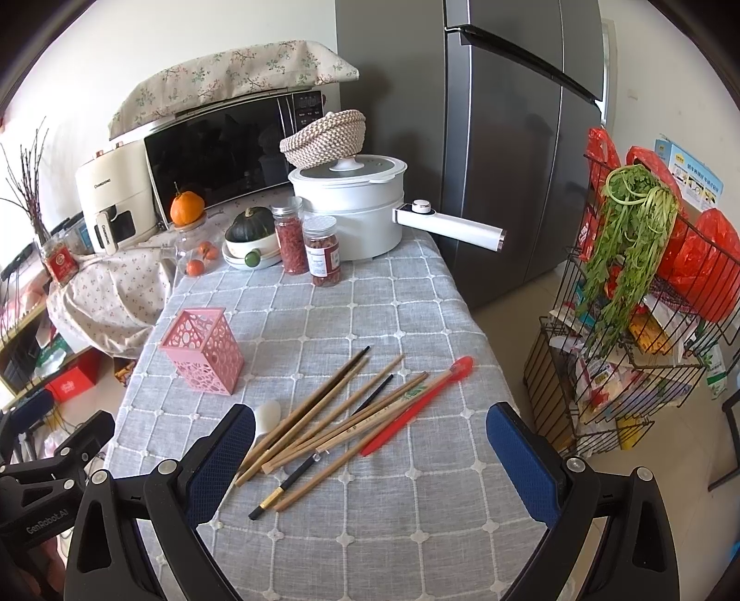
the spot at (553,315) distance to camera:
51 cm
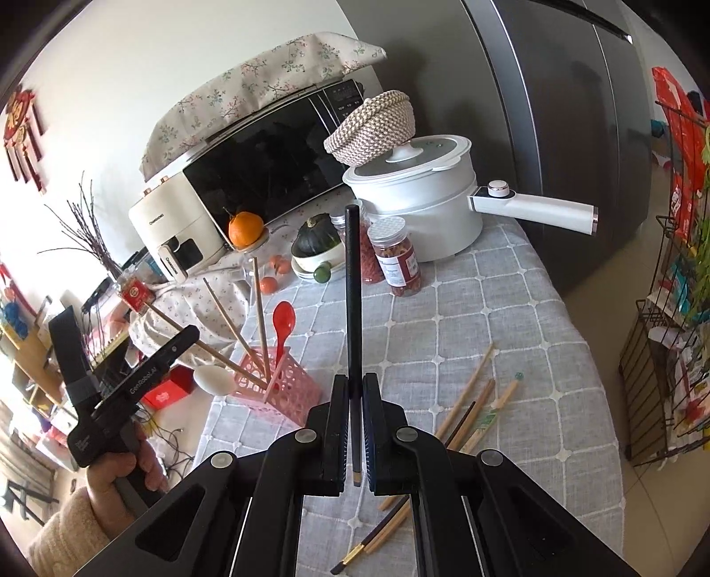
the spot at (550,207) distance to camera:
29 cm
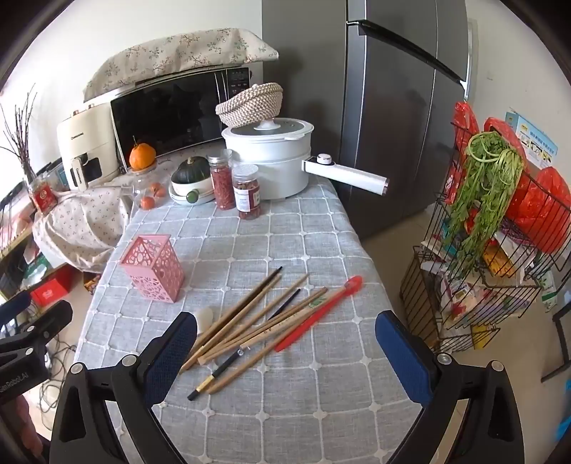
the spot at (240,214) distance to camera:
50 cm
